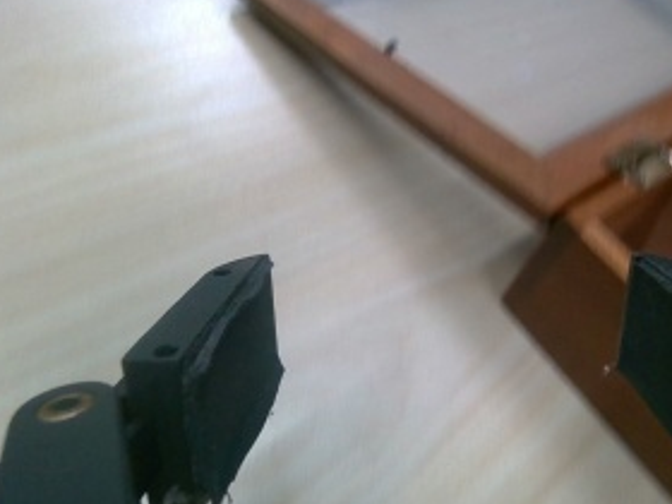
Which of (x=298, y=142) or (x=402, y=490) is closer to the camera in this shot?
(x=402, y=490)

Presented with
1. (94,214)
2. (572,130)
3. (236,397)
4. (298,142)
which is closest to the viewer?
(236,397)

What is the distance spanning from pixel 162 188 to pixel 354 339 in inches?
3.47

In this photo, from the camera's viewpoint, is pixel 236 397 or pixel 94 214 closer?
pixel 236 397

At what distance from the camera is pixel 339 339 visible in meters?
0.168

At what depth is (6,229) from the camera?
0.180 meters

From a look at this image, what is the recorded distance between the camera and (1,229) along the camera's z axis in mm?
180

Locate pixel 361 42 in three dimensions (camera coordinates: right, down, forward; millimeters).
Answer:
(11, -85, 211)

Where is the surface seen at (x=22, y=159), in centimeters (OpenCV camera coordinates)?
(-10.8, -3.2, 19.5)

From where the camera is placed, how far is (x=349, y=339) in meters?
0.168

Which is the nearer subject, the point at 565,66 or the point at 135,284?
the point at 135,284

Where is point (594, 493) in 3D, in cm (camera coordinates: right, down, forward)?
(7.7, 7.3, 14.7)

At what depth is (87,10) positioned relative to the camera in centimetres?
24.3

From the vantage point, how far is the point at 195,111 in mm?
216

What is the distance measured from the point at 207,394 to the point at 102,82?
0.187 meters

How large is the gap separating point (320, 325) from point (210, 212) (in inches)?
2.28

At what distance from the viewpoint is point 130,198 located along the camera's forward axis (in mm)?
191

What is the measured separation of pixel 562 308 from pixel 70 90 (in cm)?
20.0

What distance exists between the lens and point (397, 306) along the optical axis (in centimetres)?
17.7

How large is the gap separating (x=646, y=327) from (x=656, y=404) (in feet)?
0.042

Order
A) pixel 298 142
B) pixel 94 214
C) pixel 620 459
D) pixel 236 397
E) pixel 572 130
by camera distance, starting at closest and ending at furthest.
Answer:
pixel 236 397 → pixel 620 459 → pixel 94 214 → pixel 298 142 → pixel 572 130

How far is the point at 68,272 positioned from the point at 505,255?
0.149 m

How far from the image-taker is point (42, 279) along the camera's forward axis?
17.1 cm
